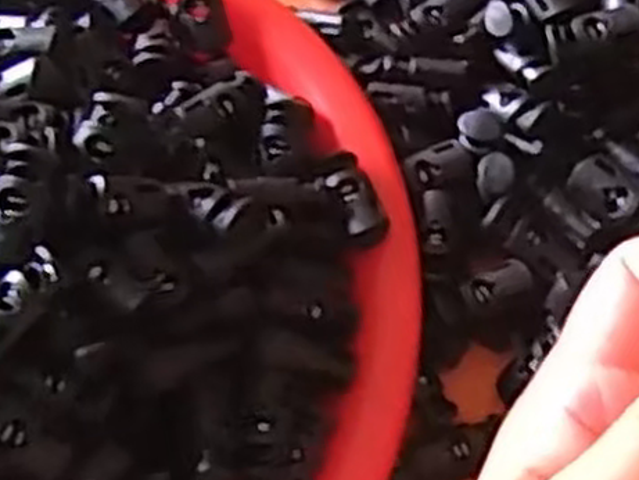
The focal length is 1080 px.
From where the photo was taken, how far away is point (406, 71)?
317 mm

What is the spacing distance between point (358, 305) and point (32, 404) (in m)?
0.09

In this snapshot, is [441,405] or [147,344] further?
[441,405]

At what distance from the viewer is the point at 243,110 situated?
0.977ft

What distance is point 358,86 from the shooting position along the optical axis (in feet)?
1.03

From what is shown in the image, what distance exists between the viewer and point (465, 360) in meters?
0.30

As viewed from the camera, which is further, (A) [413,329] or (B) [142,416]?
(A) [413,329]

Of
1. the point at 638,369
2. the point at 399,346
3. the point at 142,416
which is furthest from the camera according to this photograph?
the point at 399,346

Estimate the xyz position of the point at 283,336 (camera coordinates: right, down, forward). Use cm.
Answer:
(-0.9, 2.4, 27.1)

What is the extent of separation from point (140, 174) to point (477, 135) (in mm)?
95

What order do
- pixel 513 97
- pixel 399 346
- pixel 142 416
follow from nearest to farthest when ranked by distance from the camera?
pixel 142 416 < pixel 399 346 < pixel 513 97

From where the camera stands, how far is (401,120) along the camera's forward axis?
0.32 m

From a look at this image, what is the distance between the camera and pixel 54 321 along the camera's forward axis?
0.25 m

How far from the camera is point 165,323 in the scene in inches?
10.25

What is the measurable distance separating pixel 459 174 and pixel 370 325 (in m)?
0.05

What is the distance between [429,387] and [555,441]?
8.2 cm

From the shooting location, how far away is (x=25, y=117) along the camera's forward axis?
0.893ft

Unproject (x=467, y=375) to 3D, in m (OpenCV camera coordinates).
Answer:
(0.041, 0.037, 0.297)

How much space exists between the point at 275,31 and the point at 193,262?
3.56 inches

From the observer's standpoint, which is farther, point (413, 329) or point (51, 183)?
point (413, 329)

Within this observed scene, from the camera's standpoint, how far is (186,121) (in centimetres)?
29.0

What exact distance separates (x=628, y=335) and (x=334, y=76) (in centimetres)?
13.7

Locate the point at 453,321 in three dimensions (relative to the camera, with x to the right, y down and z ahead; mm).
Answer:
(36, 22, 290)
